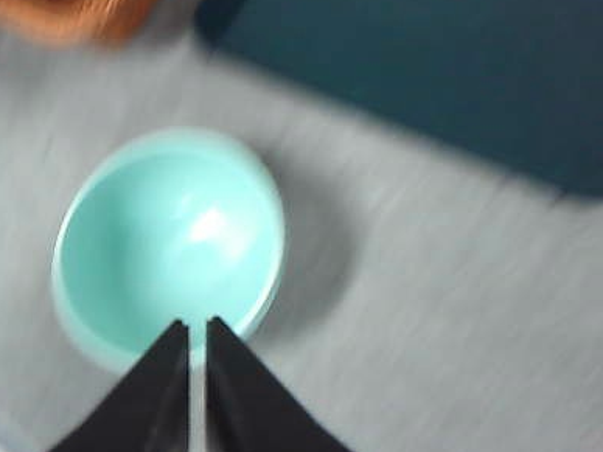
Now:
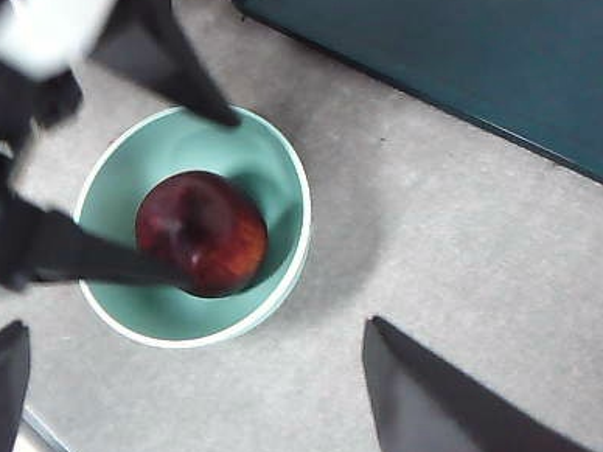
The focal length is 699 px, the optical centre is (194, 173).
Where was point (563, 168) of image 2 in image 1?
[517, 179]
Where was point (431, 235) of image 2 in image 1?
[399, 248]
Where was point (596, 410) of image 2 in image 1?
[563, 406]
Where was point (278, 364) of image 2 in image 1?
hidden
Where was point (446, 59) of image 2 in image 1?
[404, 84]
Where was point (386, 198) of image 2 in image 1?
[355, 216]
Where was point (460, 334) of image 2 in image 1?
[432, 342]
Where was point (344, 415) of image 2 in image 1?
hidden
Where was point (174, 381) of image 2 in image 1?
hidden
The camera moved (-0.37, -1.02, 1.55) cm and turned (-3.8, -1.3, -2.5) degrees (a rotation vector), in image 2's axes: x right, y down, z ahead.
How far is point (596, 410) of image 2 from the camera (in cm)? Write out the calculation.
Match in image 1: (563, 406)
Lens distortion: small
Without the rotation = (563, 406) rotated by (3.8, 1.3, 2.5) degrees = (566, 374)
Disparity in y = 374 - 410 = -36 px
Pixels from centre = 374 - 173 = 201 px
Depth = (focal length * move down - pixels from centre * move ahead) / disparity = (699 * (-1.02) - 201 * 1.55) / (-36) = (-712.98 - 311.55) / (-36) = -1024.53 / (-36) = 28.5 cm
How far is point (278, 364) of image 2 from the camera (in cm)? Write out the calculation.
Match in image 1: hidden, so can't triangulate
Depth ~ 34.0 cm
